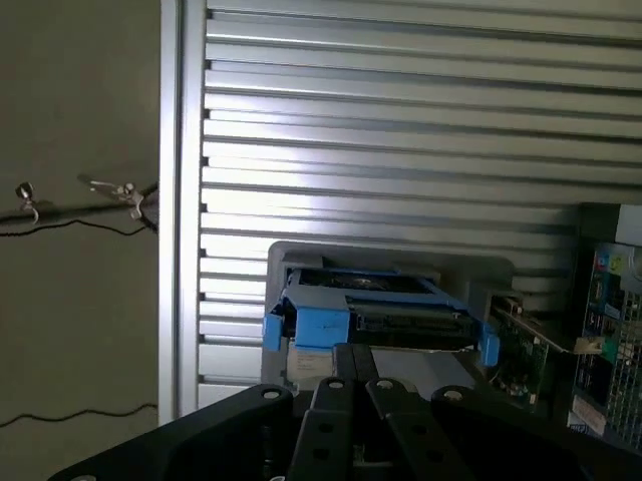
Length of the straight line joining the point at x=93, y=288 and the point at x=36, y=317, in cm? about 22.4 cm
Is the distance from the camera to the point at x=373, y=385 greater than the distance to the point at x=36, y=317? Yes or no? no
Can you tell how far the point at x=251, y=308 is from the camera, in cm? about 35.9 cm
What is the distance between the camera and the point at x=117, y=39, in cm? about 116.1 cm
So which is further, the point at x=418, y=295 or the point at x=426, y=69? the point at x=426, y=69
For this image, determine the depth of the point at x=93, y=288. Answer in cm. about 123.7 cm
